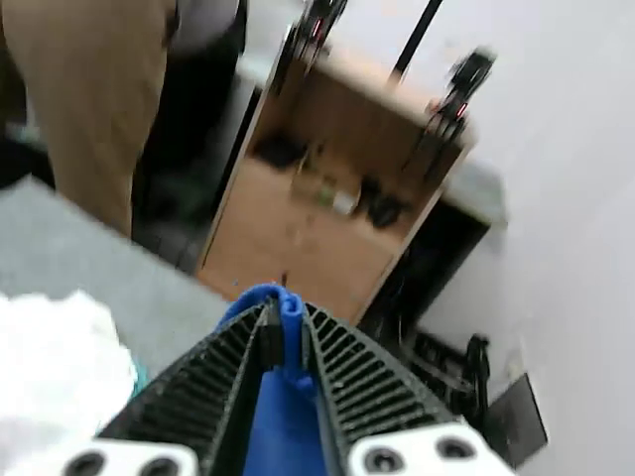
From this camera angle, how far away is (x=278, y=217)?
1276mm

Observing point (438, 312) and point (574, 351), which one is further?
point (438, 312)

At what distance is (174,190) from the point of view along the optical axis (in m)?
2.112

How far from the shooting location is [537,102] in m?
1.481

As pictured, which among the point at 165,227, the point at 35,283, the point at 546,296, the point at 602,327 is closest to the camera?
the point at 35,283

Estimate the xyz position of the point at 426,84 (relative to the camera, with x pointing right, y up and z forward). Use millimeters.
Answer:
(422, 520, 1592)

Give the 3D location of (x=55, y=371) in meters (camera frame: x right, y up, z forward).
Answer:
(-0.273, -0.151, 0.493)

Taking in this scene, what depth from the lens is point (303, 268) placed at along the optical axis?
1.308 metres

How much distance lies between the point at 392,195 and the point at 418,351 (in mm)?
738

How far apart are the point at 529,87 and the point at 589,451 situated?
107.6 cm

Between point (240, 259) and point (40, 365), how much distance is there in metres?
0.883

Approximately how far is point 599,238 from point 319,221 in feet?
2.690

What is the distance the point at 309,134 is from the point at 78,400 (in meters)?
1.127

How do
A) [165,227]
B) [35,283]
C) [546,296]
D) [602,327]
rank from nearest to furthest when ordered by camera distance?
1. [35,283]
2. [602,327]
3. [546,296]
4. [165,227]

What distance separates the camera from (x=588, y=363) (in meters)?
1.172

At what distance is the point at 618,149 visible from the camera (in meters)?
1.343

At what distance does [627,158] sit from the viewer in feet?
4.265

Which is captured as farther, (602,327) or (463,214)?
(463,214)

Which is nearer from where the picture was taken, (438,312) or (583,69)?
(583,69)

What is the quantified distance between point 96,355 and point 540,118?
1486 millimetres

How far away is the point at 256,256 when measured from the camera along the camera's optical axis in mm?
1349

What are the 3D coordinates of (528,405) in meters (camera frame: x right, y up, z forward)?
(0.655, -0.508, 1.337)

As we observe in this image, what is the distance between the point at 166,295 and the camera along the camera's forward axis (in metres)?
0.671
